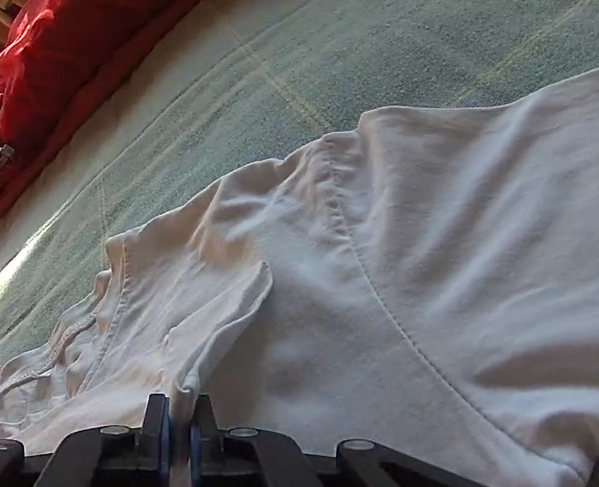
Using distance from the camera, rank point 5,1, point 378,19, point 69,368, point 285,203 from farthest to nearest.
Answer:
point 5,1 → point 378,19 → point 69,368 → point 285,203

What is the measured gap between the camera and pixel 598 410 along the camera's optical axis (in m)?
0.11

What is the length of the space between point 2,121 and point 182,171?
370 millimetres

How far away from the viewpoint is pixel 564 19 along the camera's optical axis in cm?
20.8

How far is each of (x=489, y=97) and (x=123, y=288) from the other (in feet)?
0.69

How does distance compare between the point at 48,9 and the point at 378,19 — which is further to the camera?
the point at 48,9

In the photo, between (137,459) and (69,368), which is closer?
(137,459)

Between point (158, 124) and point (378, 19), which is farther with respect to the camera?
point (158, 124)

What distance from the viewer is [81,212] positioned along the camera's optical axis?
39.3 cm

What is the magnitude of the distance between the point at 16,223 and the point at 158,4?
291mm

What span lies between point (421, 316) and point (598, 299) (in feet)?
0.18

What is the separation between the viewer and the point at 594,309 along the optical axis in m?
0.13

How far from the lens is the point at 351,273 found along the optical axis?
18.2 cm

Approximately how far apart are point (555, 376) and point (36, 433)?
0.26 meters

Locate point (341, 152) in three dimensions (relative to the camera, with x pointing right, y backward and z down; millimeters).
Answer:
(19, -222, -39)

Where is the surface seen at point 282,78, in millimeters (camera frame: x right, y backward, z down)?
(-8, -314, -102)

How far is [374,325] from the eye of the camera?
0.17m

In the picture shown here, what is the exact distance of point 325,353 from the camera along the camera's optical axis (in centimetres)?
17.1

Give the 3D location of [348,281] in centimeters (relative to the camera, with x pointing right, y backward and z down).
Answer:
(1.7, -18.2, 1.3)

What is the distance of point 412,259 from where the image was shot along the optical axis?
0.17 m

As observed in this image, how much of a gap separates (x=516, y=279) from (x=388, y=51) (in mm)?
165

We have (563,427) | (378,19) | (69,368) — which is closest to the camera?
(563,427)

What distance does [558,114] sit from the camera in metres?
0.18
